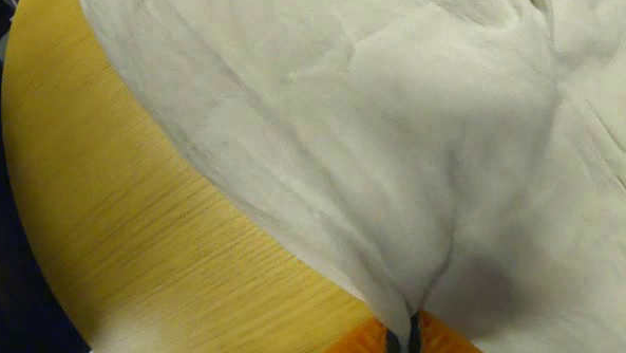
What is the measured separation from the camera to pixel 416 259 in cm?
13.7

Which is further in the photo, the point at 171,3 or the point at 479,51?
the point at 171,3

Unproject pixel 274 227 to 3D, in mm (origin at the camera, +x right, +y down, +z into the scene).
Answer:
(-17, 25, 146)

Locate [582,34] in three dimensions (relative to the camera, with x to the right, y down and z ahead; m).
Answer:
(0.158, -0.103, 0.142)

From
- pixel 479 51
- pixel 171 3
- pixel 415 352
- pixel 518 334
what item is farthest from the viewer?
pixel 171 3

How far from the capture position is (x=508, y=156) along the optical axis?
0.449 feet

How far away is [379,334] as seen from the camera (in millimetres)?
118

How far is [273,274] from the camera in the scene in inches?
5.80

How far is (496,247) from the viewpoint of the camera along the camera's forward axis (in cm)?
13.4

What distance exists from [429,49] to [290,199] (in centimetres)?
10.3

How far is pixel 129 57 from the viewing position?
6.52 inches

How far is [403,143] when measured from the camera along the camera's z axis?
14.5 cm

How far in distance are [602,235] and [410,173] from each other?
11.2 centimetres

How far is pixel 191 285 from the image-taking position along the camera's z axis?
15.1 centimetres

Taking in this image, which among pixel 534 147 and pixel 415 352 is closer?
pixel 415 352

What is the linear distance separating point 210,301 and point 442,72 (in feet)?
0.55

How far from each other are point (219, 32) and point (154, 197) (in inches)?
3.88

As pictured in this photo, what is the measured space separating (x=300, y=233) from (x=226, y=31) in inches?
4.73

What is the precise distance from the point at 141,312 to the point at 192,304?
36 millimetres

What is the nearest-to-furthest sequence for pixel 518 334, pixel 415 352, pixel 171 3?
1. pixel 415 352
2. pixel 518 334
3. pixel 171 3

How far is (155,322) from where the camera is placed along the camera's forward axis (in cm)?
15.1

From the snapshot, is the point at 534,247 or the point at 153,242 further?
the point at 153,242

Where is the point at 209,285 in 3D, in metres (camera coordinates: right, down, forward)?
(-0.052, 0.057, 0.150)
